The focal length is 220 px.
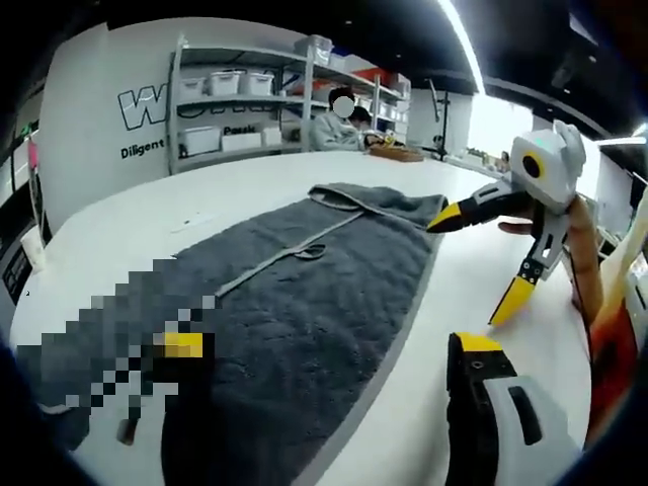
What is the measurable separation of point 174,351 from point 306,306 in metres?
0.111

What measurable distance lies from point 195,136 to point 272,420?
7.527ft

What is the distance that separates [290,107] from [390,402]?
3.228 metres

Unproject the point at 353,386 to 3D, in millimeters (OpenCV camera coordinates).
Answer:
(16, 87, 109)

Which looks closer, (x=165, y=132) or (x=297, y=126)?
(x=165, y=132)

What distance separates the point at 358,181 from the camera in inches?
21.95

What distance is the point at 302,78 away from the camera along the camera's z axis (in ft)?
7.953

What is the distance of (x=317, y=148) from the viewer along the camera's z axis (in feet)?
4.842

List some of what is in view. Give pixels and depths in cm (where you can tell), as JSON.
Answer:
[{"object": "seated person", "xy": [339, 127], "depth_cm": 149.8}, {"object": "long dark grey towel", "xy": [304, 295], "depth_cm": 17.8}, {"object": "white table", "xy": [132, 218]}]

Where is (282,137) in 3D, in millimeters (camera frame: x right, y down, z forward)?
(-595, -1386, 2557)

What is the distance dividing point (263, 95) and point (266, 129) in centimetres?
49.0

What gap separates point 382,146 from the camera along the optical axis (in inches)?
48.62

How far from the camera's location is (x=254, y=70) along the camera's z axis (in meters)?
1.987

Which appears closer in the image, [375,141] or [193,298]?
[193,298]

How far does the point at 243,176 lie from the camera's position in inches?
22.73

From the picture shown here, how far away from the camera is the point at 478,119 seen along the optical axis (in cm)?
354.9

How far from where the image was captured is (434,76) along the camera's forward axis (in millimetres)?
3581

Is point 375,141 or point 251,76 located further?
point 251,76
